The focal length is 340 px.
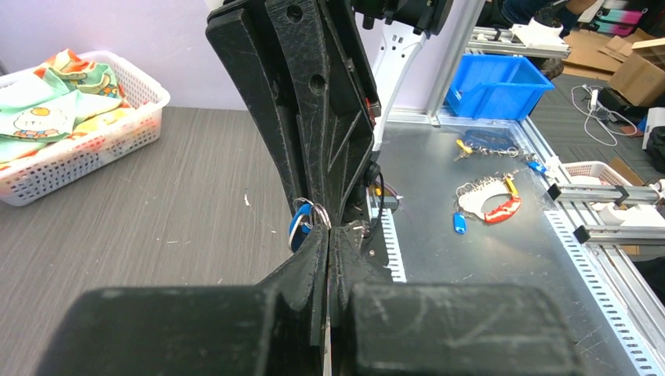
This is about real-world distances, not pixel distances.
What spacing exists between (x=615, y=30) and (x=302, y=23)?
210.40 inches

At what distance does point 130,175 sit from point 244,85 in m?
0.596

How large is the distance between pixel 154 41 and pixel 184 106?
0.163 m

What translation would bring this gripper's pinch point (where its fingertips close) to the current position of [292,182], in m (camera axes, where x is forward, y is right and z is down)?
(0.027, -0.018, -0.022)

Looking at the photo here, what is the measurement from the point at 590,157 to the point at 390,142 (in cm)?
215.3

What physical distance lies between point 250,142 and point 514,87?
66.5cm

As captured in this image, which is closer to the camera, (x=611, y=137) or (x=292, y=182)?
(x=292, y=182)

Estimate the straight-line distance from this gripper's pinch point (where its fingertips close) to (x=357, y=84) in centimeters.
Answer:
9.1

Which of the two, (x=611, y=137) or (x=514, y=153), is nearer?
(x=514, y=153)

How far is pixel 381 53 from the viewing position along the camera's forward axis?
0.514 meters

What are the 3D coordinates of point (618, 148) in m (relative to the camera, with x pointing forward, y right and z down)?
(2.375, 2.028, -0.297)

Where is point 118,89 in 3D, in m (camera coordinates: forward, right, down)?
(0.751, -0.479, -0.225)

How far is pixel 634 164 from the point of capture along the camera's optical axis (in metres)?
2.260

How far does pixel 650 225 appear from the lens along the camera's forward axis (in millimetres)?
713

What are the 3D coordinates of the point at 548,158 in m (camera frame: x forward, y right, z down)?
(0.824, 0.530, -0.078)

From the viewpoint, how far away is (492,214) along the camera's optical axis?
2.246 ft

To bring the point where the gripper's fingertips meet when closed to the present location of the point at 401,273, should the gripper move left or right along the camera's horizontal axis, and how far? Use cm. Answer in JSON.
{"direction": "right", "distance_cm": 12.2}

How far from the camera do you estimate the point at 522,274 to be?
605mm

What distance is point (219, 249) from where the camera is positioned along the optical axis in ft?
1.877

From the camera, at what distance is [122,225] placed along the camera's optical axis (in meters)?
0.579

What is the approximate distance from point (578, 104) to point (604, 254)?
2.711 m

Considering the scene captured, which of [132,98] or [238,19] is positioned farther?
[132,98]

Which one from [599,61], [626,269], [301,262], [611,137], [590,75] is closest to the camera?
[301,262]

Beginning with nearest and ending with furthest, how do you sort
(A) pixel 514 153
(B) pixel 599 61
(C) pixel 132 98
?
(C) pixel 132 98 → (A) pixel 514 153 → (B) pixel 599 61

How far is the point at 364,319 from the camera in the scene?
0.112 feet

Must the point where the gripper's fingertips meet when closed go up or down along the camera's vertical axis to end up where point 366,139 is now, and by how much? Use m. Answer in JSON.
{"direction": "up", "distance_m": 0.050}

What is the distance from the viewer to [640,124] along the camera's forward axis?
2574 mm
